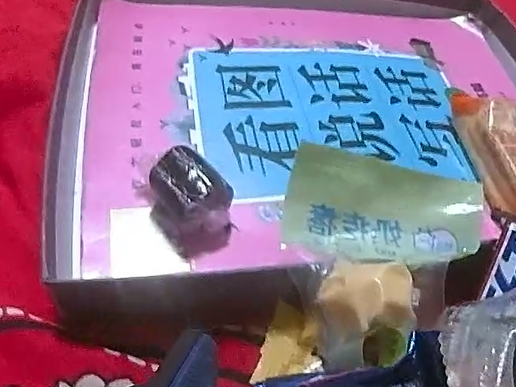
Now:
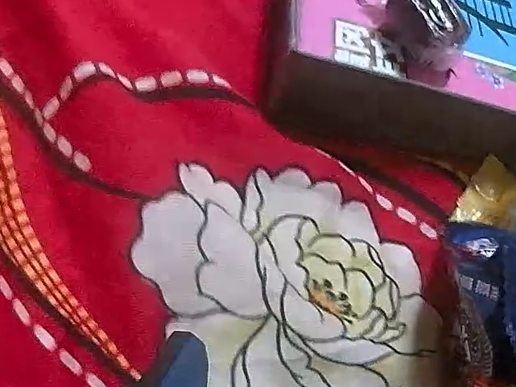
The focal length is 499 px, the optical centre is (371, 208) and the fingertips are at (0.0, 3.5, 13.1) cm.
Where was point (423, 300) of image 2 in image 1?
out of view
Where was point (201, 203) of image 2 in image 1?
out of view
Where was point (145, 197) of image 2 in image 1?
out of view
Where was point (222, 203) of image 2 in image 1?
out of view
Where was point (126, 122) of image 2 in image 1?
out of view
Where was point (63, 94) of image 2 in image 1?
out of view
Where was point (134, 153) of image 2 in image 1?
out of view
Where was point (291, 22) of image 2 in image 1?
[46, 252]
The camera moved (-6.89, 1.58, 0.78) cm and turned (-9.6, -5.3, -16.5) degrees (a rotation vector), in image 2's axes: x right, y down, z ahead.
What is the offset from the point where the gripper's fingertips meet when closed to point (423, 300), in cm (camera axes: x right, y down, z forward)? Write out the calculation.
Match in image 1: out of view, so can't triangulate
Depth by eye ~ 15.2 cm
Right of the camera = (x - centre x) * depth / focal length = (423 - 371) * 15.2 / 499 = 1.6 cm
Down from the camera = (y - centre y) * depth / focal length = (300 - 208) * 15.2 / 499 = 2.8 cm
Offset = (right, down, depth) - fingertips = (1.6, 2.8, 15.2) - (0.0, 3.5, 13.1) = (1.6, -0.7, 2.1) cm
Between the fingers? no
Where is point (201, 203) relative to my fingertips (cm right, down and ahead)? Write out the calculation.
Match in image 1: out of view, so can't triangulate
Depth by eye ~ 12.9 cm
Right of the camera ~ -4.6 cm
Down from the camera ~ -0.1 cm
Offset = (right, down, depth) - fingertips = (-4.6, -0.1, 12.9) - (0.0, 3.5, 13.1) = (-4.6, -3.6, -0.2) cm
Between the fingers? no
